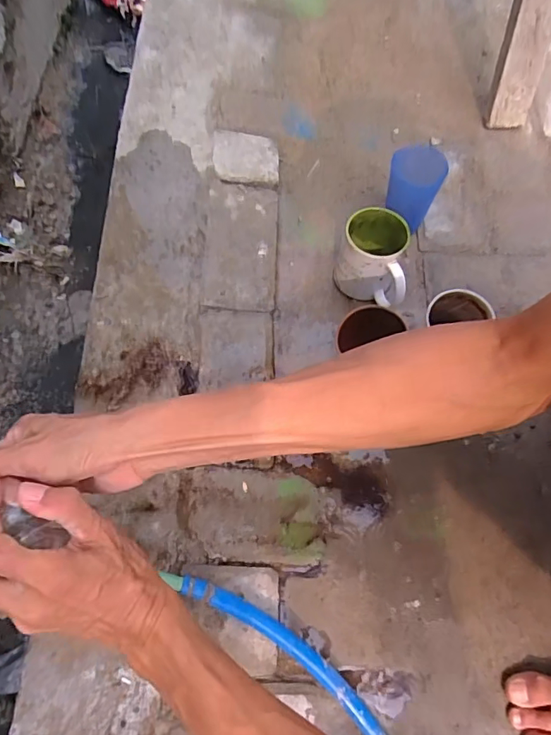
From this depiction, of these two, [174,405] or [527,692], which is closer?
[174,405]

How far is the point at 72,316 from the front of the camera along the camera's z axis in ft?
3.408

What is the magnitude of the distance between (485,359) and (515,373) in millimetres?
22

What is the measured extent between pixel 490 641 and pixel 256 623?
0.261 meters

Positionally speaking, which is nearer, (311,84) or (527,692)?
(527,692)

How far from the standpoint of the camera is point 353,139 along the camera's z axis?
0.804m

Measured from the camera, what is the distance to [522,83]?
0.748m

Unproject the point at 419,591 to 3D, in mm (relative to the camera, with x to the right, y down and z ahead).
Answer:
(163, 253, 556)

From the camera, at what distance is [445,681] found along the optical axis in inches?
20.78

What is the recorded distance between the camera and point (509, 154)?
803mm

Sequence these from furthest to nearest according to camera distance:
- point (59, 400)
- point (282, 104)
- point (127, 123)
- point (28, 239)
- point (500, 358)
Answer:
point (28, 239) > point (59, 400) > point (282, 104) > point (127, 123) > point (500, 358)

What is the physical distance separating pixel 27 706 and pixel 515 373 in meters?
0.514

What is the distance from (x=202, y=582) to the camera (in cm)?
50.1

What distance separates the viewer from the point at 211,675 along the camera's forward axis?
1.052ft

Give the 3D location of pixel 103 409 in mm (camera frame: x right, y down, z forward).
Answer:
(-208, 51, 585)

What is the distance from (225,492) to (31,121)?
1.117 meters

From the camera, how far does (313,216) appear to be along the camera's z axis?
73.6cm

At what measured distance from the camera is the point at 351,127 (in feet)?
2.671

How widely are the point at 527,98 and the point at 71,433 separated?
827 mm

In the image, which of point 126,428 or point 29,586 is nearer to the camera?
point 29,586

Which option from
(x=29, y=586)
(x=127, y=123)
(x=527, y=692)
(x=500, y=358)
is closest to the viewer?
(x=29, y=586)

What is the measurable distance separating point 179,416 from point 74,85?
4.321ft

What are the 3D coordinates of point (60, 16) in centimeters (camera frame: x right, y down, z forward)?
(-57.8, -94.1, 129.5)
